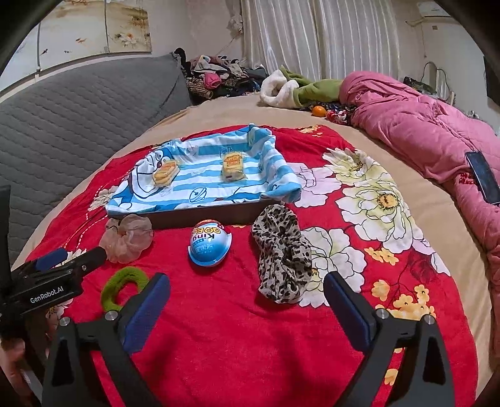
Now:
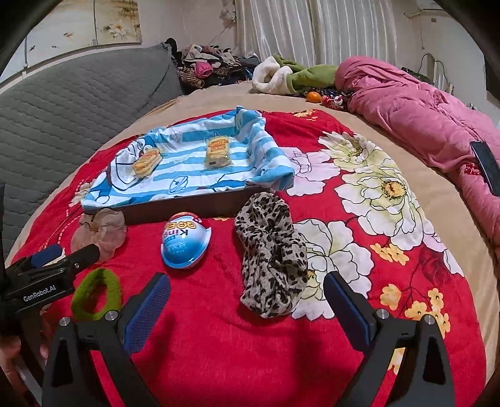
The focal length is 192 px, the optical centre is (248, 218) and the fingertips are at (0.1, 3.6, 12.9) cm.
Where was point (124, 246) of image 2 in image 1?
[150, 248]
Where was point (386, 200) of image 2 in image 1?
[380, 210]
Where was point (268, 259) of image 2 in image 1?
[281, 257]
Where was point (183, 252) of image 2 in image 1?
[210, 253]
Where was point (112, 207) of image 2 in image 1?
[138, 213]
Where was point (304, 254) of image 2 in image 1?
[309, 254]
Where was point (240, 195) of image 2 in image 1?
[256, 207]
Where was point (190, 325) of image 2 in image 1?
[216, 313]
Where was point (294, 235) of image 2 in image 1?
[301, 239]
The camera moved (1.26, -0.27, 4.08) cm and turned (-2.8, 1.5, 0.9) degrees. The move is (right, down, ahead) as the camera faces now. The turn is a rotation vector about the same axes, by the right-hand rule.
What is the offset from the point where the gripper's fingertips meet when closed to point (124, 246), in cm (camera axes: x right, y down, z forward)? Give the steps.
Match in image 1: (150, 248)
Lens distortion: too large to triangulate
Depth by eye ≈ 21.5 cm
Right of the camera ≈ -16.5 cm
Down from the camera ≈ 3.7 cm
From the fingertips = (right, down, depth) - fingertips = (-16.5, 3.7, 21.5) - (0.1, 3.6, 12.9) = (-16.6, 0.1, 8.6) cm
Would the fingertips close on that exact spot? no
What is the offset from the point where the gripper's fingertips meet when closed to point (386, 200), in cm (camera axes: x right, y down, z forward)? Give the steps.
Match in image 1: (380, 210)
Lens distortion: significant, but it mostly cancels in the depth
With the camera's turn undone = (380, 210) rotated by (2.8, -1.5, -0.9) degrees = (373, 199)
Parallax in x = 373 - 386 = -13 px
Pixels from centre = 373 - 248 = 125 px
Depth = (focal length · move right - pixels from centre · move ahead) / parallax = (192 · 1.26 - 125 · 4.08) / (-13) = (241.92 - 510) / (-13) = -268.08 / (-13) = 20.6 cm
Right of the camera ≈ 18.4 cm
Down from the camera ≈ -2.5 cm
From the fingertips = (right, down, depth) - fingertips = (18.4, -2.5, 20.6) - (0.1, 3.6, 12.9) = (18.3, -6.1, 7.7) cm
Would the fingertips close on that exact spot? no
